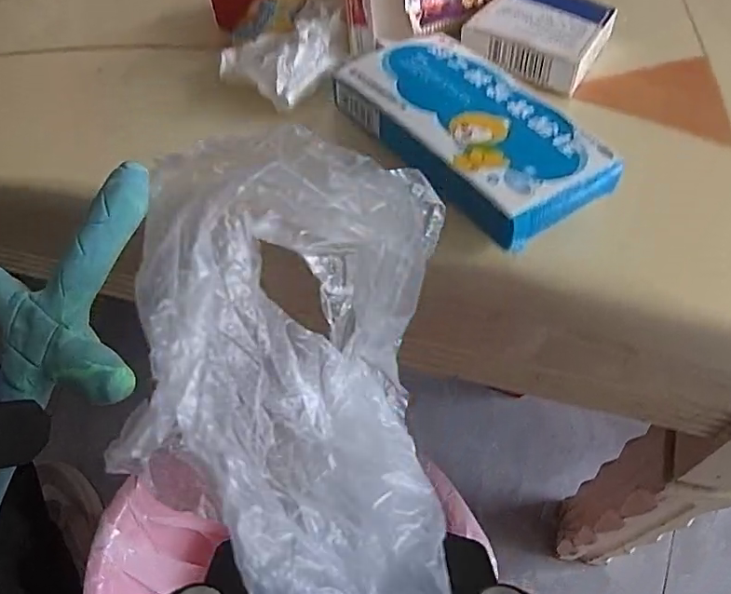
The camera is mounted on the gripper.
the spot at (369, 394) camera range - 85 mm
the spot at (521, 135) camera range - 203 mm
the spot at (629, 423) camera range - 644 mm
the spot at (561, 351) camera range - 226 mm
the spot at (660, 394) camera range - 242 mm
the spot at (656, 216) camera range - 214 mm
